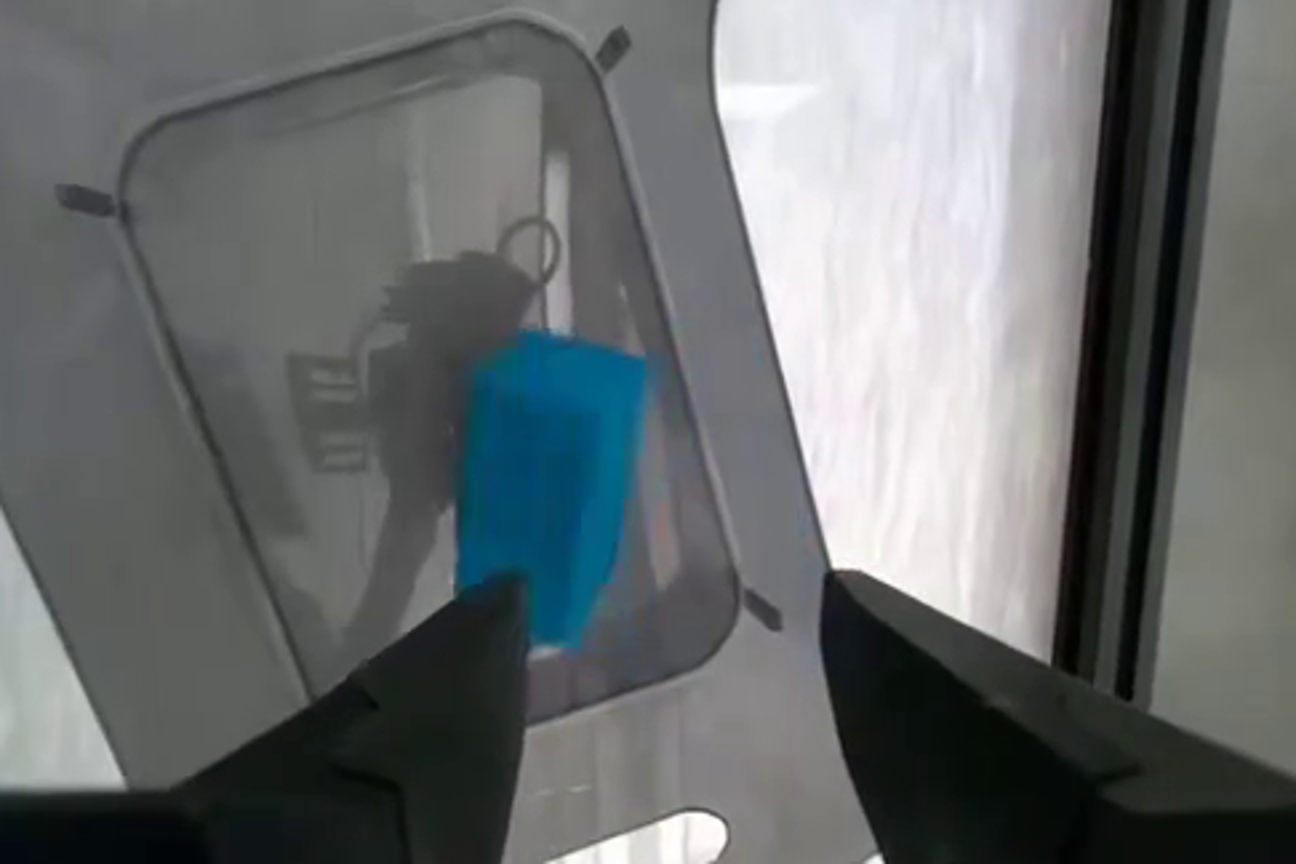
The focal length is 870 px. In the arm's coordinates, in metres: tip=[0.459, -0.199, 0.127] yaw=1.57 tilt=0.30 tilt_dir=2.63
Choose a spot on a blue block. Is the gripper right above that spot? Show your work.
Blue block: at (540, 481)
Going straight down, the gripper lands at: (565, 506)
Offset right in the image ≈ -0.006 m
Offset up in the image ≈ 0.006 m
Image right, in the arm's axes = (cos(yaw), sin(yaw)) = (cos(1.57), sin(1.57)) = (0.001, 1.000)
Image up, in the arm's axes = (-sin(yaw), cos(yaw)) = (-1.000, 0.001)
Move = offset right * image right + offset up * image up = -0.006 * (0.001, 1.000) + 0.006 * (-1.000, 0.001) = (-0.006, -0.006) m
Goal = tip + move = (0.459, -0.199) + (-0.006, -0.006) = (0.453, -0.205) m
Length of the move = sqrt((-0.006)^2 + (-0.006)^2) = 0.008 m
Lined up (within 0.02 m)? 0.008 < 0.02, so yes
